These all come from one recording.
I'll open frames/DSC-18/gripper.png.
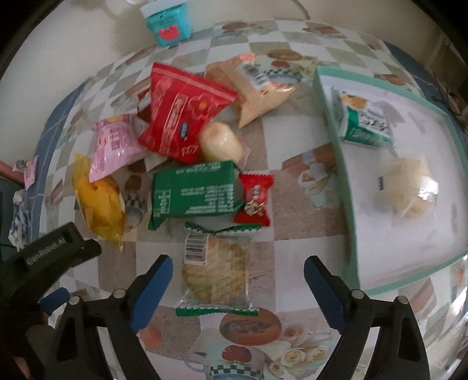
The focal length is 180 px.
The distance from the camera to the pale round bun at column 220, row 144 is 130 mm.
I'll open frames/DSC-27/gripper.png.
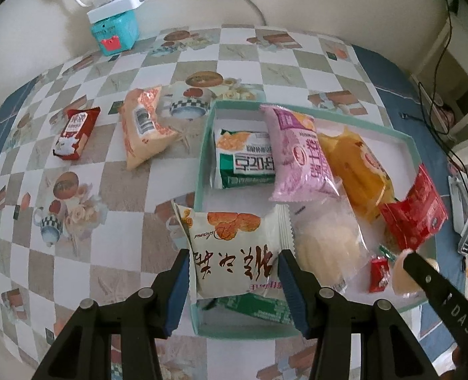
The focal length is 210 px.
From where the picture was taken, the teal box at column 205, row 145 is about 190 mm away.
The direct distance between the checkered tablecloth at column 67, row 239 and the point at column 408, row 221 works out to 374 mm.
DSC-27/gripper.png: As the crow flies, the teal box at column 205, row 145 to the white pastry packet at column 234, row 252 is 112 mm.
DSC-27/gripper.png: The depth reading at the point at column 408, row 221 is 147 mm.
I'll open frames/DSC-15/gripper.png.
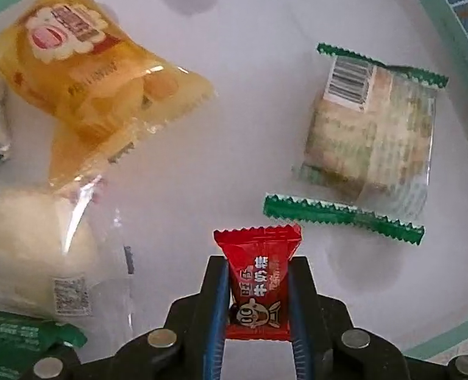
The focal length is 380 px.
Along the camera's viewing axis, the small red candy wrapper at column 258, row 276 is 115 mm out.
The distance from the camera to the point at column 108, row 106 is 130 mm.
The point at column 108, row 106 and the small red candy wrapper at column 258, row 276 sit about 80 mm from each other.
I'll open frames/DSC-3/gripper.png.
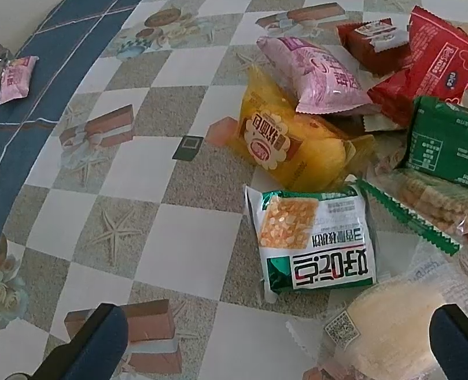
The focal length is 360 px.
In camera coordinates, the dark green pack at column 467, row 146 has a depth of 165 mm.
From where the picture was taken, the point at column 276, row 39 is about 264 mm away.
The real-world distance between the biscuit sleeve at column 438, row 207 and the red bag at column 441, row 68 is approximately 94 mm.
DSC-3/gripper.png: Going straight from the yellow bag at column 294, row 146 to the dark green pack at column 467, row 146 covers 100 mm.
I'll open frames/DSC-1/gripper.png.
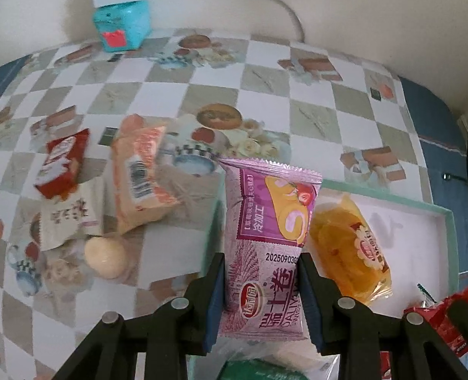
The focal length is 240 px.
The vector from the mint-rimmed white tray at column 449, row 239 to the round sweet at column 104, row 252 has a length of 376 mm.
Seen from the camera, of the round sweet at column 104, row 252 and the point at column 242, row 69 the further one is the point at column 242, row 69.
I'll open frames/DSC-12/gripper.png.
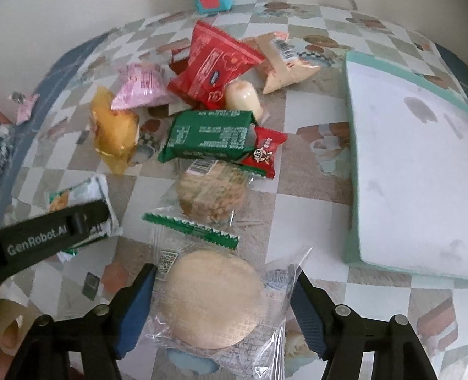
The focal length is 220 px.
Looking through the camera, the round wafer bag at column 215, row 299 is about 96 mm away.
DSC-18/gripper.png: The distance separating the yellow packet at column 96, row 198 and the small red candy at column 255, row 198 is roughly 138 mm.
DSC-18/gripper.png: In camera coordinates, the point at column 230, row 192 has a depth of 125 mm.
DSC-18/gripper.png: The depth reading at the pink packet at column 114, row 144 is 137 mm.
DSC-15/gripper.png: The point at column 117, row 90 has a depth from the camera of 129 mm.
